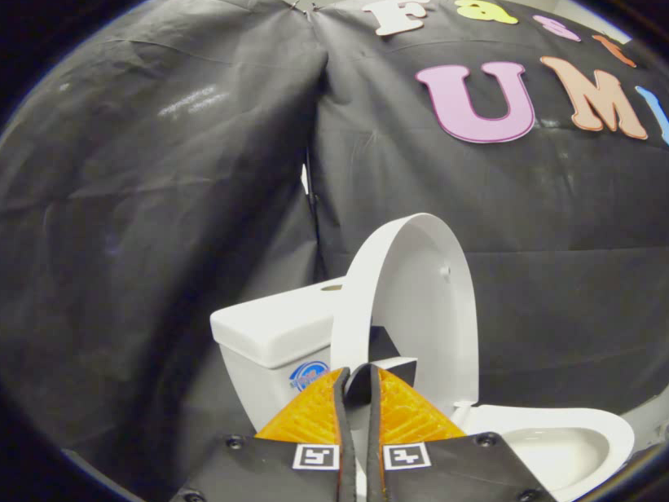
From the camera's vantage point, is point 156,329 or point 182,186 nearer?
point 156,329

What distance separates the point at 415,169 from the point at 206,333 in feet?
1.95

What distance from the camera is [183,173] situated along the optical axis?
0.38m

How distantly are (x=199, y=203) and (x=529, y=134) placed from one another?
72.4 centimetres

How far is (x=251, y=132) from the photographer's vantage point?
0.49 m

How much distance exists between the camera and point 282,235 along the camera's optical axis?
0.59 metres

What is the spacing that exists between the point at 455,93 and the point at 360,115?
0.27 meters

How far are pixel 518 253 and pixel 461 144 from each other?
32.4 centimetres

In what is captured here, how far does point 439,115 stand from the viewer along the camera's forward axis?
1.806 ft

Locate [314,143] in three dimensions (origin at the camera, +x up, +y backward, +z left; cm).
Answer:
(33.7, -67.9, 6.0)

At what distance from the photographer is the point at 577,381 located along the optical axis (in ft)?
1.34

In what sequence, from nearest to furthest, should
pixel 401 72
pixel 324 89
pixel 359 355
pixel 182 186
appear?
pixel 359 355, pixel 182 186, pixel 401 72, pixel 324 89

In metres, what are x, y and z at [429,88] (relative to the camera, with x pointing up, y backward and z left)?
(0.503, -0.548, -0.232)

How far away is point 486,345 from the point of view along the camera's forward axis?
0.54 metres

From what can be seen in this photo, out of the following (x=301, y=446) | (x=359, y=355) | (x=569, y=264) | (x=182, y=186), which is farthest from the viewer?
(x=569, y=264)

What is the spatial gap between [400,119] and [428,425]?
0.71 meters

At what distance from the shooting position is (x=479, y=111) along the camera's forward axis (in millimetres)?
502

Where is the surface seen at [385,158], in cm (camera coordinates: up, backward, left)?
(26.6, -62.0, -12.1)

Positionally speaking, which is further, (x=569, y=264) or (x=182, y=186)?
(x=569, y=264)

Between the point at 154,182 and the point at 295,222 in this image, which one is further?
the point at 295,222

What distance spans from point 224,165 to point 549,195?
0.69 m

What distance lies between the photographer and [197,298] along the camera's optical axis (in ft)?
1.30

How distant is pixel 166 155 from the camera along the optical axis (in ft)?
1.17
